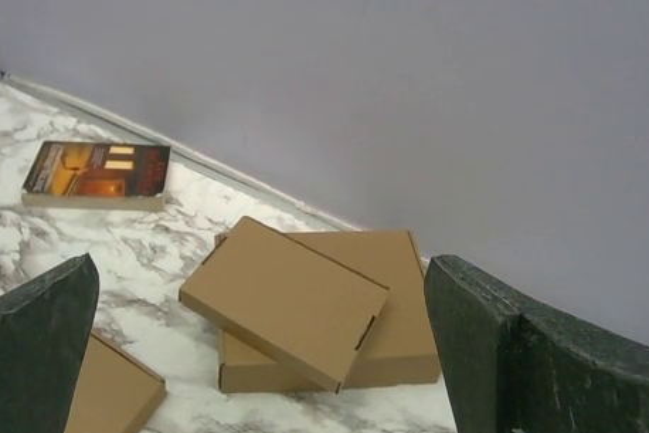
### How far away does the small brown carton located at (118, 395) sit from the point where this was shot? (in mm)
587

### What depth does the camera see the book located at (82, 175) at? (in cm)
81.8

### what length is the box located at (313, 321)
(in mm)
197

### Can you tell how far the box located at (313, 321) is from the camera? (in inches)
23.7

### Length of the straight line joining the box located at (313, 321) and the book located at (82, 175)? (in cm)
42.7

